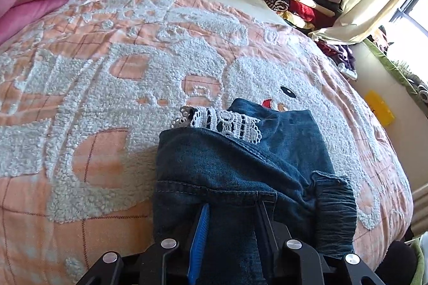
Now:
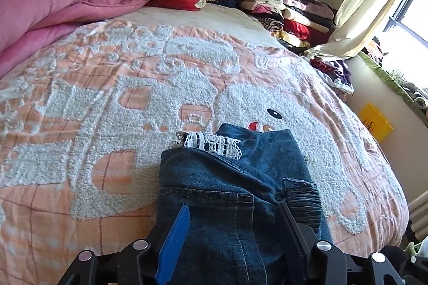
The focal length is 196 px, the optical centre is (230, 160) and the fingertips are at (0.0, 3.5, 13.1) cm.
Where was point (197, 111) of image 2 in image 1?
[204, 83]
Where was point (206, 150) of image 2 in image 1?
[218, 132]
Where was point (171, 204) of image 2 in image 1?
[174, 203]
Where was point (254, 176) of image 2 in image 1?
[278, 167]
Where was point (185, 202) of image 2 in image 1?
[192, 202]
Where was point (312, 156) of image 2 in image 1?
[330, 142]
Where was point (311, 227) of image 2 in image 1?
[343, 236]
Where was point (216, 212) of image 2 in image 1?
[231, 212]
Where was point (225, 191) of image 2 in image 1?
[242, 189]
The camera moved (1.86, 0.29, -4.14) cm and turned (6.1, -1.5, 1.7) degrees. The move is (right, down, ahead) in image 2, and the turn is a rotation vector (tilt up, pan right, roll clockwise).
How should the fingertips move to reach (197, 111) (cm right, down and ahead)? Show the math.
Match in image 1: (204, 83)
Lens distortion: too large to triangulate
Depth ≈ 27.3 cm
Right of the camera ≈ -4.7 cm
Down from the camera ≈ -7.1 cm
From the fingertips = (right, down, depth) - fingertips = (-4.7, -7.1, 27.3) - (0.0, 3.5, 13.1) = (-4.7, -10.6, 14.2) cm
Would the fingertips close on that exact spot? no
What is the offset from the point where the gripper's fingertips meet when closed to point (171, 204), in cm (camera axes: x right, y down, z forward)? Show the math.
Match in image 1: (174, 203)
Lens distortion: small
With the camera's turn undone = (174, 203) rotated by (-6.1, 1.5, -1.7) degrees = (180, 227)
Parallax in y = 227 - 204 = 23 px
Pixels from centre = 227 - 160 = 67 px
Depth = (focal length * move down - pixels from centre * move ahead) / parallax = (196 * 0.29 - 67 * (-4.14)) / 23 = (56.84 - (-277.38)) / 23 = 334.22 / 23 = 14.5 cm
Right of the camera ≈ -4.6 cm
Down from the camera ≈ 3.4 cm
From the fingertips = (right, down, depth) - fingertips = (-4.6, 3.4, 14.5) - (0.0, 3.5, 13.1) = (-4.6, -0.1, 1.4) cm
Would the fingertips close on that exact spot? maybe
